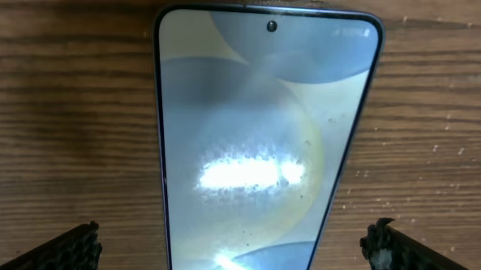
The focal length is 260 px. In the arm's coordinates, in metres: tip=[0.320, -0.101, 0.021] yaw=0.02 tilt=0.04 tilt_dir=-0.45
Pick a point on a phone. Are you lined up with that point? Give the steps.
Phone: at (266, 68)
Spot straight below the gripper: (220, 193)
Offset right in the picture ≈ 0.016 m
Offset up in the picture ≈ 0.056 m
Picture right, in the arm's axes = (cos(yaw), sin(yaw)) = (cos(0.02), sin(0.02)) = (1.000, 0.020)
Picture up, in the arm's axes = (-sin(yaw), cos(yaw)) = (-0.020, 1.000)
Move = offset right × picture right + offset up × picture up = 0.016 × (1.000, 0.020) + 0.056 × (-0.020, 1.000) = (0.015, 0.056) m
Goal = tip + move = (0.320, -0.101) + (0.015, 0.056) = (0.335, -0.045) m
Distance to move = √(0.015² + 0.056²) = 0.058 m
Lined up (within 0.02 m)? 0.058 ≥ 0.02, so no
